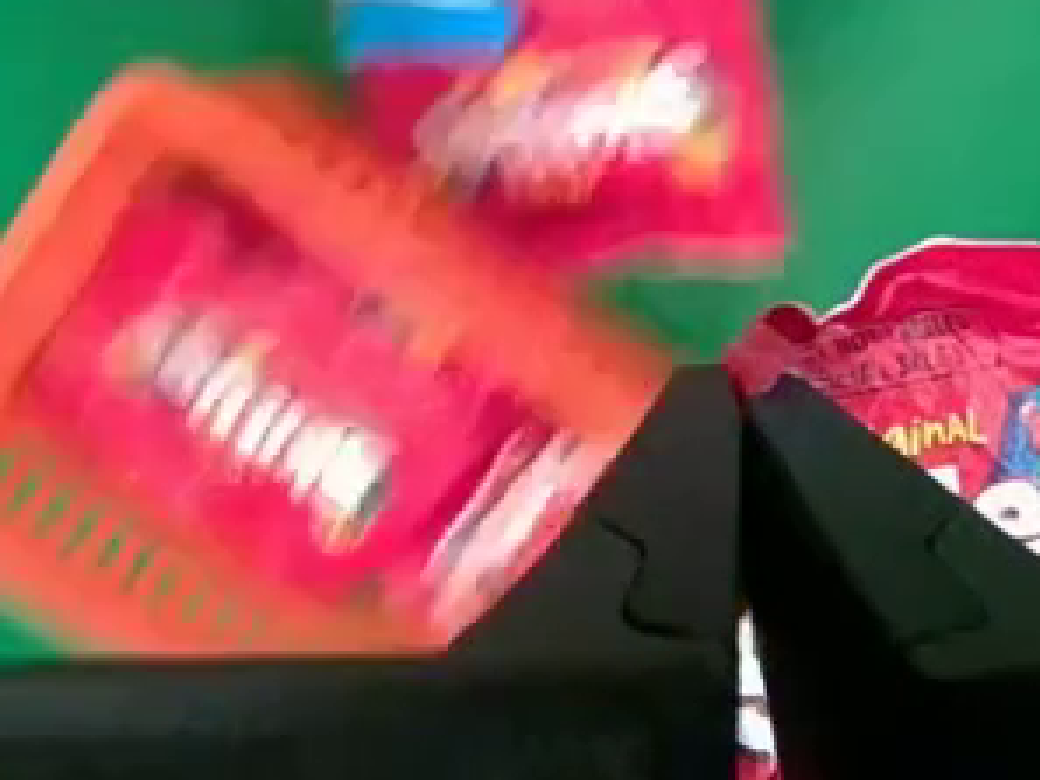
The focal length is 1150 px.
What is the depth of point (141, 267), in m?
0.22
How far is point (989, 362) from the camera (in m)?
0.12
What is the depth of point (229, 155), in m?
0.18
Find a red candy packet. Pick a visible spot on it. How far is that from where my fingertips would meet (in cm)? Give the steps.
Where the fingertips would meet: pixel (721, 437), depth ≈ 10.9 cm
Red candy packet: pixel (604, 138), depth ≈ 22.3 cm
Forward = object depth - fingertip depth = 22.3 - 10.9 = 11.4 cm
Right of the fingertips ≈ -1.2 cm
Down from the fingertips ≈ -3.9 cm
Total distance = sqrt(forward^2 + right^2 + down^2) = sqrt(11.4^2 + (-1.2)^2 + (-3.9)^2) = 12.1 cm
